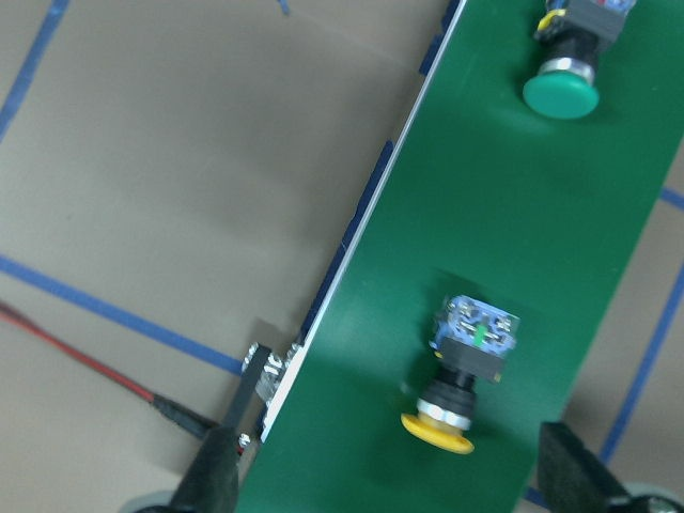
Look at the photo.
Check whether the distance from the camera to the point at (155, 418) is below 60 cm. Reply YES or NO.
YES.
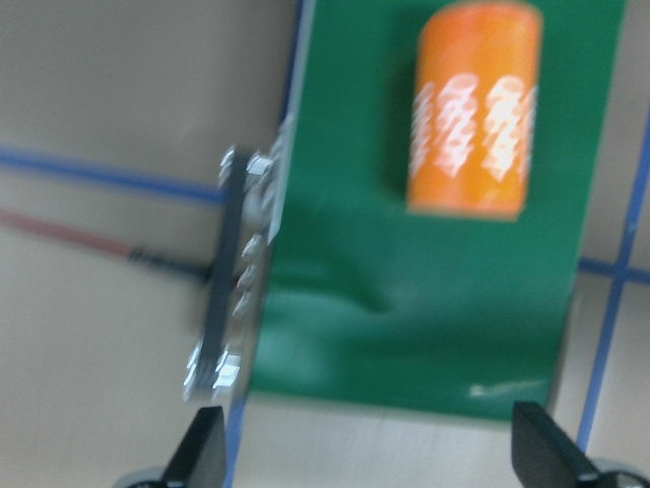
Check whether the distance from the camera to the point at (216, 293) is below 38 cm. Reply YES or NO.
YES.
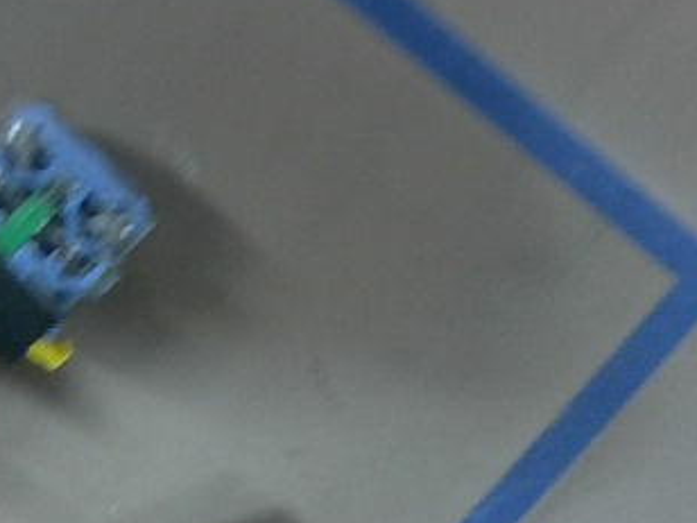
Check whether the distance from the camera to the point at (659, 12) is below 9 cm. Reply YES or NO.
NO.
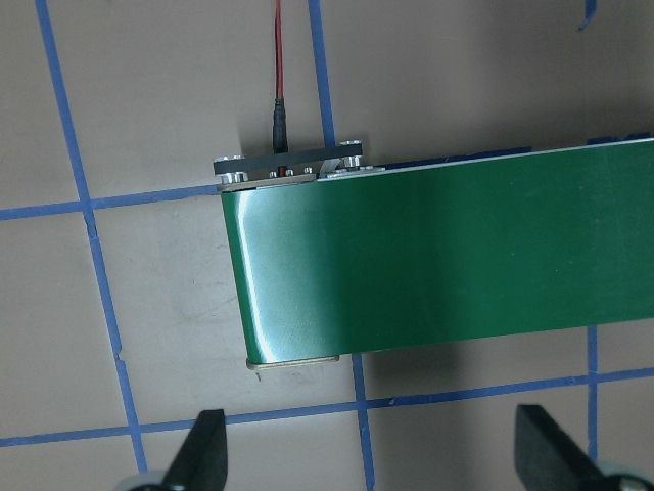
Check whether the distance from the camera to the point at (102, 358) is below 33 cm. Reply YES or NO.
NO.
